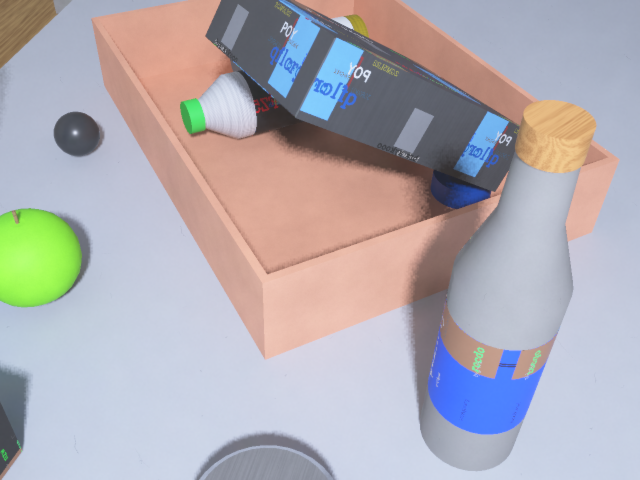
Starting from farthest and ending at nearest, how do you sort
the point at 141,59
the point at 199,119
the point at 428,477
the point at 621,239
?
the point at 141,59 → the point at 199,119 → the point at 621,239 → the point at 428,477

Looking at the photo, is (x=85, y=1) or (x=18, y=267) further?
(x=85, y=1)

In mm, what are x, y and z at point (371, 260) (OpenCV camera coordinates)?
(34, 14, 481)

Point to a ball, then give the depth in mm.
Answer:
(76, 133), 631 mm

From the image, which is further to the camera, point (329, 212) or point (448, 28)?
point (448, 28)

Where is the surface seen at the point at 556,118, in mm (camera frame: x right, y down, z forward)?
(99, -51, 302)

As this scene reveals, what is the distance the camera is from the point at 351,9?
2.728ft

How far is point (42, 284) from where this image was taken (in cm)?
48.8

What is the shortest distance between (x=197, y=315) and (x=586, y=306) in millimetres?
289

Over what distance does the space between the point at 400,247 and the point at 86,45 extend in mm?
508

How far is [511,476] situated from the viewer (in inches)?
17.08

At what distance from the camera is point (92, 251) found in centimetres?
56.7

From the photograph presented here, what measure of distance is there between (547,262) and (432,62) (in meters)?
0.435

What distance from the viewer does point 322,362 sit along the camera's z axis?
19.41 inches

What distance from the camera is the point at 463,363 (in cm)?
37.9

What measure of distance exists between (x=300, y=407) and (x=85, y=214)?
0.855 ft

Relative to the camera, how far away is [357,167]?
0.654 metres

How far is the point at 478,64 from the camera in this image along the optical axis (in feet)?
2.166
